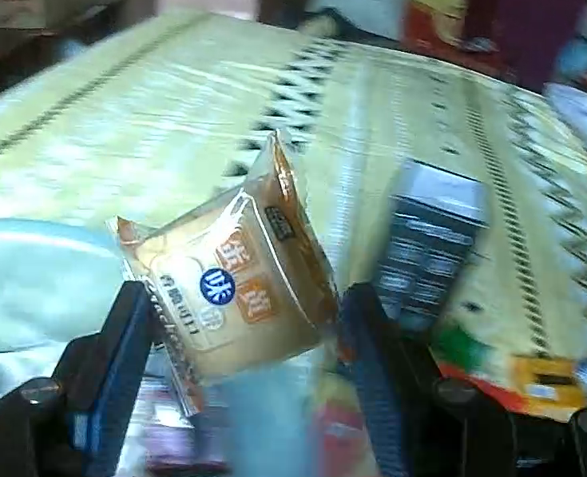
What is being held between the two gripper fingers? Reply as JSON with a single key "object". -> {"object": "packaged snack in a clear plastic wrapper"}
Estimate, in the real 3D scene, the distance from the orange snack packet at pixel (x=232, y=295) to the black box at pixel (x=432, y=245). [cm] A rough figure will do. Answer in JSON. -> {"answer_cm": 27}
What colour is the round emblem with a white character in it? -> Blue
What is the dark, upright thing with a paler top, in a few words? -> A dark rectangular box
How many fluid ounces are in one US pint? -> 16 fluid ounces
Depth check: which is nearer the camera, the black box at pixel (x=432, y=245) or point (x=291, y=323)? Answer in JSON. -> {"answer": "point (x=291, y=323)"}
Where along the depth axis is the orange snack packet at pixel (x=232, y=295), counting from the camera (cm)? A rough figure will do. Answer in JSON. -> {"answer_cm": 11}
